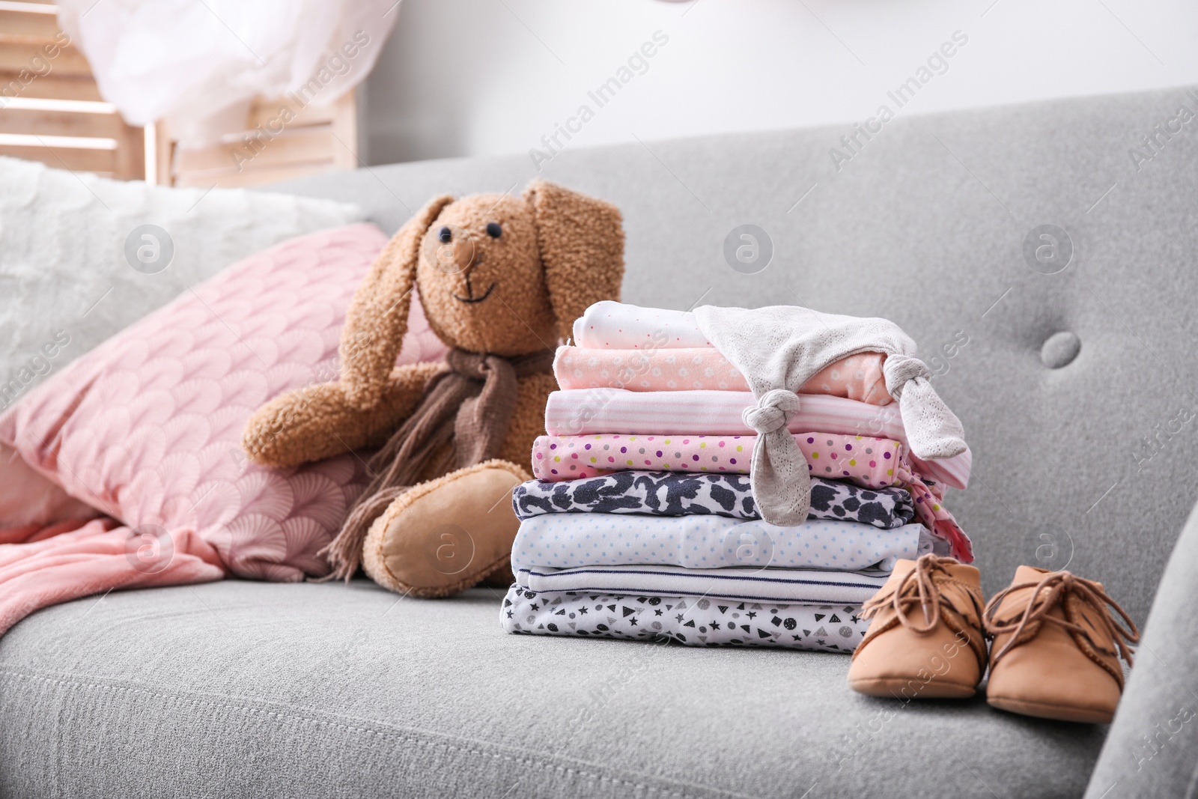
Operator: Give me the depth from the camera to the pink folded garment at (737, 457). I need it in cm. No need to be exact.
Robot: The camera is 74 cm from the pink folded garment at (737, 457).
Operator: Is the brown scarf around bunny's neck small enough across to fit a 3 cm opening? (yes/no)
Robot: No.
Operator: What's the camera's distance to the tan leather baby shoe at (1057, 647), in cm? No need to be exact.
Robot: Close to 62 cm.
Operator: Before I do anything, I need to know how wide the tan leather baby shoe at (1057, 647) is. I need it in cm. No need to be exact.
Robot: Best guess: 7 cm.
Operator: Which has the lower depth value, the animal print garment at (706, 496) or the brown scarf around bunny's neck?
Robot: The animal print garment is closer.
